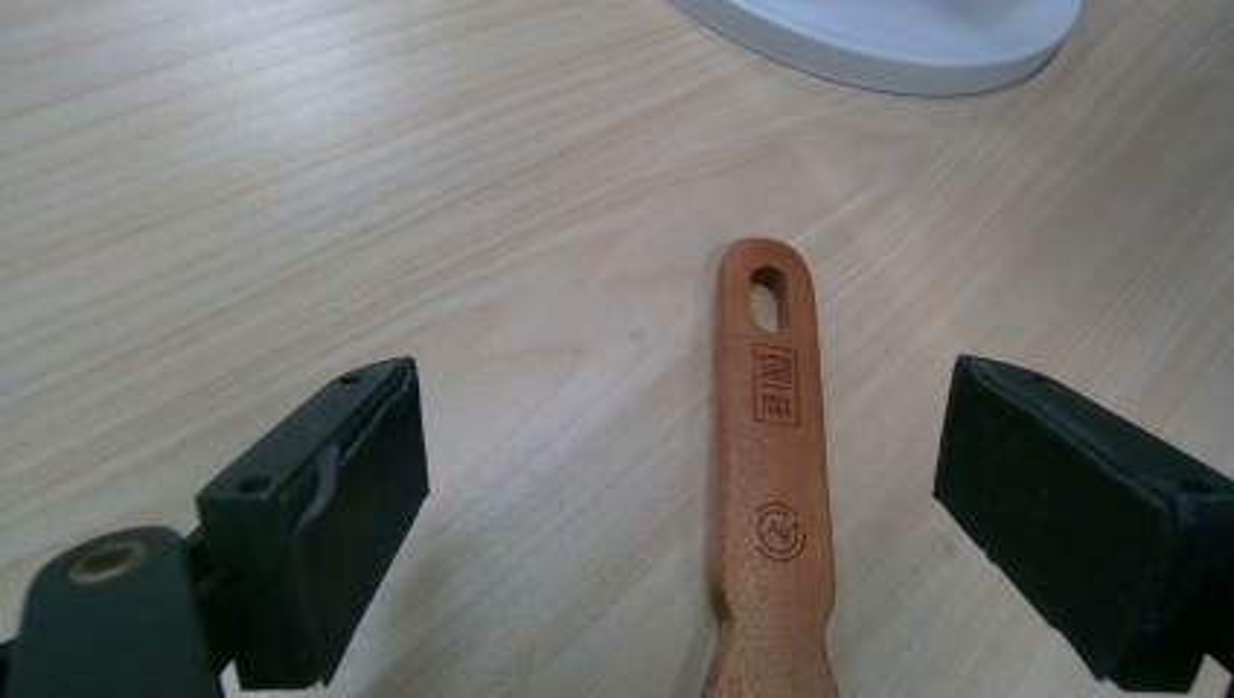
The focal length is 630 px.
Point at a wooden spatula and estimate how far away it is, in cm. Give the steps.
Location: (772, 481)
Edges: (714, 468), (825, 468)
Size in pixels = 825 - 714 = 111 px
Real size: about 2.4 cm
Distance = focal length * real size / size in pixels = 630 * 2.4 / 111 = 13.6 cm
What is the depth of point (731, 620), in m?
0.121
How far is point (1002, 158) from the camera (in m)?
0.215
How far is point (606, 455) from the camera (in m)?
0.140
